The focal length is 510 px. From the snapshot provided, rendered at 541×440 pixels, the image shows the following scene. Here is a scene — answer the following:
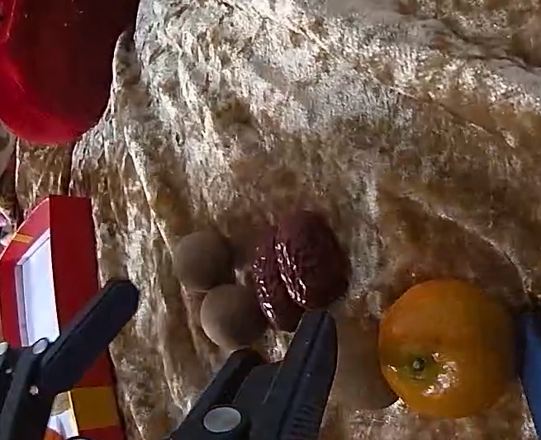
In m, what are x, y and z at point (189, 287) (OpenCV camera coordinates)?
(-0.032, 0.026, 0.192)

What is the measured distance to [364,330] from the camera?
0.461 feet

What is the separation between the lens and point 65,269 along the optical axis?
0.293 metres

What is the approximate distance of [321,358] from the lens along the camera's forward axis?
10.5 cm

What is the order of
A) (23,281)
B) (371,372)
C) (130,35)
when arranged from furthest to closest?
(23,281) > (130,35) > (371,372)

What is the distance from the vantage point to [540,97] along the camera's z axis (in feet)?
0.258

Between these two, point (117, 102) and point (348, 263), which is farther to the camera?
point (117, 102)

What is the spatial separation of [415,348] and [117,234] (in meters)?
0.201

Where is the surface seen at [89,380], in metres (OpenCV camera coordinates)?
(-0.114, 0.094, 0.282)

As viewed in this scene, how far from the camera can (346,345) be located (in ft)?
0.465

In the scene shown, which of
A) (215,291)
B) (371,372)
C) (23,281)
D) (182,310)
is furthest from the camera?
(23,281)

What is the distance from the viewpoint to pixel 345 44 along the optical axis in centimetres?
11.7

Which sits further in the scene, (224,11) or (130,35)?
(130,35)

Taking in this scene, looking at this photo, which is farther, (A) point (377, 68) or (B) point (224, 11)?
(B) point (224, 11)

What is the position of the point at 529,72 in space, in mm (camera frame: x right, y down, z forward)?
(50, -29, 87)

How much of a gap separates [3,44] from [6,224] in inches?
11.24

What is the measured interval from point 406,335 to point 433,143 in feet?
0.156

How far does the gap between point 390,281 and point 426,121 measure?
0.043 m

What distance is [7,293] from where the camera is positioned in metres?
0.488

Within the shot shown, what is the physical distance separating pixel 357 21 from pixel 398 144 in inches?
1.33

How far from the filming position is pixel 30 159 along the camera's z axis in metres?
0.408

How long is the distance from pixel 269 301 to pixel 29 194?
0.350 meters

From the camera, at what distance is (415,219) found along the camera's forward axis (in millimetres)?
123
